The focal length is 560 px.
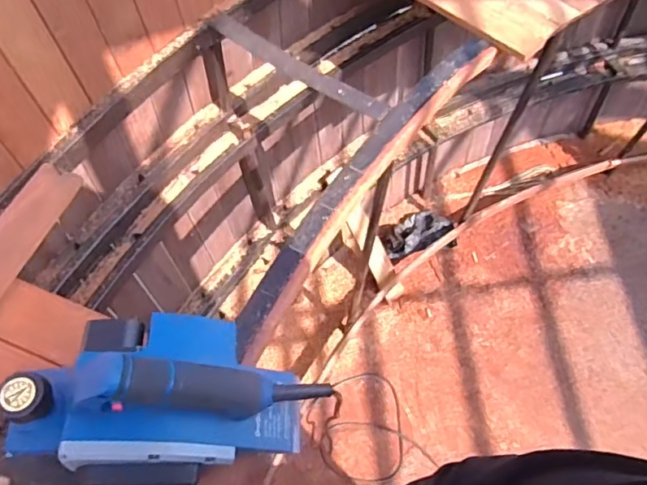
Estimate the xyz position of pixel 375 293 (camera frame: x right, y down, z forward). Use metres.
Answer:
(0.141, 0.138, 1.501)

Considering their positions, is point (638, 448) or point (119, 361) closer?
point (119, 361)

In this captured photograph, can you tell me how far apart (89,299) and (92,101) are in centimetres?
31.4

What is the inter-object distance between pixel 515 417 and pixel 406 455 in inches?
11.48

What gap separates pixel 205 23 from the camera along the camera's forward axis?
867 millimetres

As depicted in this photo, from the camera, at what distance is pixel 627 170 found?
1797mm

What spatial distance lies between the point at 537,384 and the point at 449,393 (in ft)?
0.757

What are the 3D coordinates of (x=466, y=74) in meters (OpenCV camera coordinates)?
(0.212, -0.250, 0.831)

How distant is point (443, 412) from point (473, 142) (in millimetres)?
840

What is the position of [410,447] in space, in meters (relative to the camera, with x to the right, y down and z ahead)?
(0.213, 0.499, 1.356)

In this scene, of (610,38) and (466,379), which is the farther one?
(610,38)

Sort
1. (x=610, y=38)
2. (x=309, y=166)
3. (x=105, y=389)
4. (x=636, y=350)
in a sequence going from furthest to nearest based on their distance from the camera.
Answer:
(x=610, y=38)
(x=636, y=350)
(x=309, y=166)
(x=105, y=389)

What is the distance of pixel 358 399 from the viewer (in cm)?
140.3

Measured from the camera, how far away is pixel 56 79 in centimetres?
71.1

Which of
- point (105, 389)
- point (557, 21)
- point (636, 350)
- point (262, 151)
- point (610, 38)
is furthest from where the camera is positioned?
point (610, 38)

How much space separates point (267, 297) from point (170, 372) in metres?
0.207

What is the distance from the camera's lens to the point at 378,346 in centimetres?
146.3

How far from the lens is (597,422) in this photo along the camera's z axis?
144.1 centimetres

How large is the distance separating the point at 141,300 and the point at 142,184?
0.773 feet

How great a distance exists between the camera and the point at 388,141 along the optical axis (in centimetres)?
76.5

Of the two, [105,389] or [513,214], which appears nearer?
[105,389]

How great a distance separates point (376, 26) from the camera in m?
1.236

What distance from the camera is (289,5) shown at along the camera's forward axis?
1061 millimetres
